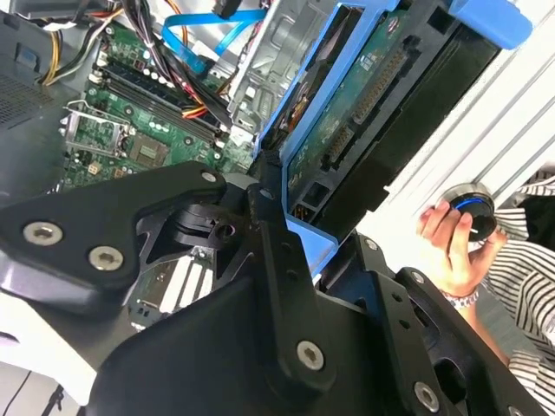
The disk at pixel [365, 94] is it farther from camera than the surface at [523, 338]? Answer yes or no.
No

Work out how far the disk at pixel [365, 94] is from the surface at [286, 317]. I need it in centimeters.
Around 7.9cm

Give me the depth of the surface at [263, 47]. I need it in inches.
Around 9.5in

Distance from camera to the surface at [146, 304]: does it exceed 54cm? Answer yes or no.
No

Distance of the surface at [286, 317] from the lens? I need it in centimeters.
Around 6.8cm

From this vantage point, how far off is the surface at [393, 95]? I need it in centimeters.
Around 10.8cm

